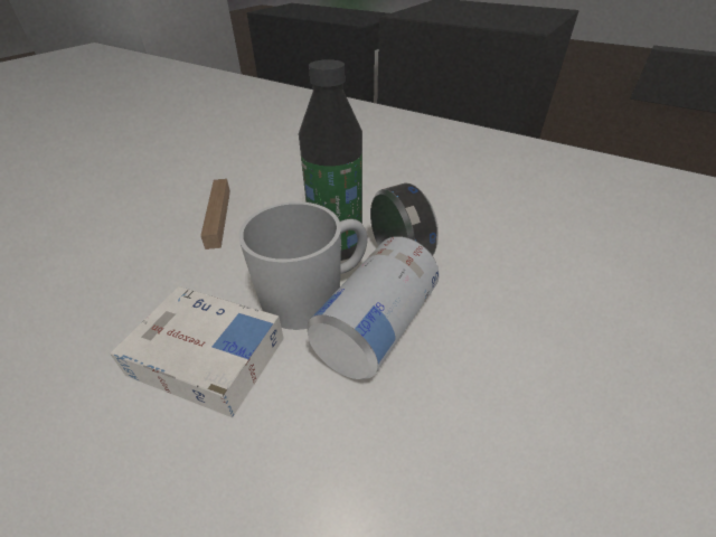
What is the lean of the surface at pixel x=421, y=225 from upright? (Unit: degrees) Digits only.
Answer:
35
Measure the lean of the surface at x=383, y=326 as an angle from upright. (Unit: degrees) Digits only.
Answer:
40
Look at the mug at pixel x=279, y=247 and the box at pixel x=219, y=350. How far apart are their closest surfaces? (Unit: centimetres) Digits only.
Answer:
0.9
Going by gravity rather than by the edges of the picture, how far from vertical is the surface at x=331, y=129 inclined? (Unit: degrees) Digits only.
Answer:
24
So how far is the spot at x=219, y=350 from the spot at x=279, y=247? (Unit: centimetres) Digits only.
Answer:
12.1
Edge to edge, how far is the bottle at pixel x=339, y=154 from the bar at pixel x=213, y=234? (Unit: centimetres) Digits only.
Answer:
10.3
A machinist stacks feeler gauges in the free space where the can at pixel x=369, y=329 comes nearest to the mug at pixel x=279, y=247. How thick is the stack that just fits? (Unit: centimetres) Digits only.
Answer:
0.8
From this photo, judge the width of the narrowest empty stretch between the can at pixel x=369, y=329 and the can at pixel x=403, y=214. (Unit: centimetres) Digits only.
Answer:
0.5
